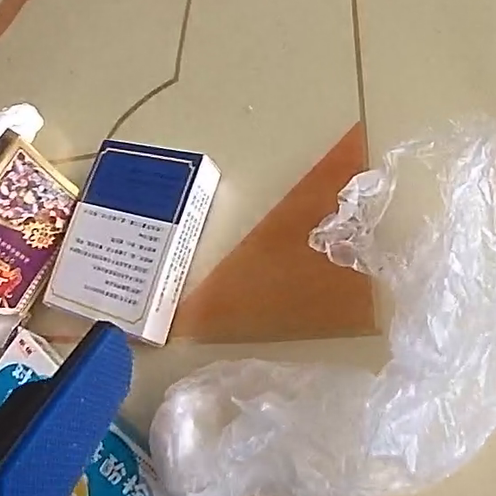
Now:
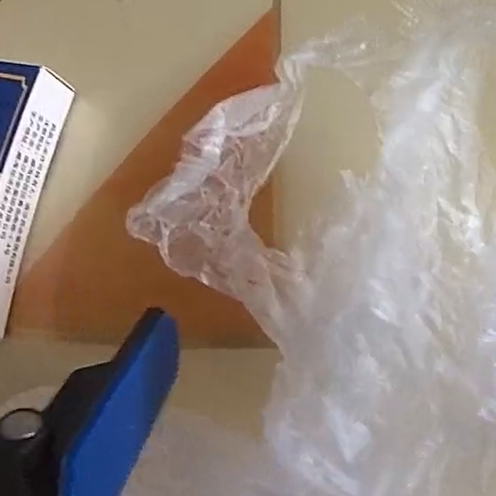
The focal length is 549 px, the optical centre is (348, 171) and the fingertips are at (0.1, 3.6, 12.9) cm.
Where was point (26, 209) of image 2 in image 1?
[188, 252]
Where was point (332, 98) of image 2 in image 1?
[414, 175]
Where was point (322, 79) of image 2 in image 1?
[408, 164]
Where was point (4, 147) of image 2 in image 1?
[179, 207]
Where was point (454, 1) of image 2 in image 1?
[484, 118]
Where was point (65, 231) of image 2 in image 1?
[217, 268]
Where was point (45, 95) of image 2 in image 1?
[206, 175]
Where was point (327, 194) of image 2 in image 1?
[414, 228]
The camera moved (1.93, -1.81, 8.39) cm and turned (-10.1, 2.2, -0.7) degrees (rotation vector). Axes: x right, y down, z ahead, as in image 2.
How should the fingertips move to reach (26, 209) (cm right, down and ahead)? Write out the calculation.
In image 1: (188, 252)
Lens distortion: too large to triangulate
Estimated depth ~ 14.6 cm
Right of the camera ~ -9.8 cm
Down from the camera ~ 1.1 cm
From the fingertips = (right, down, depth) - fingertips = (-9.8, 1.1, 14.6) - (0.1, 3.6, 12.9) = (-9.9, -2.5, 1.7) cm
Between the fingers? no
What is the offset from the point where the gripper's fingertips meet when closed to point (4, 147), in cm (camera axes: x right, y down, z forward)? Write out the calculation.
In image 1: (179, 207)
Lens distortion: too large to triangulate
Estimated depth ~ 13.6 cm
Right of the camera ~ -9.9 cm
Down from the camera ~ -0.7 cm
From the fingertips = (right, down, depth) - fingertips = (-9.9, -0.7, 13.6) - (0.1, 3.6, 12.9) = (-10.0, -4.3, 0.7) cm
Between the fingers? no
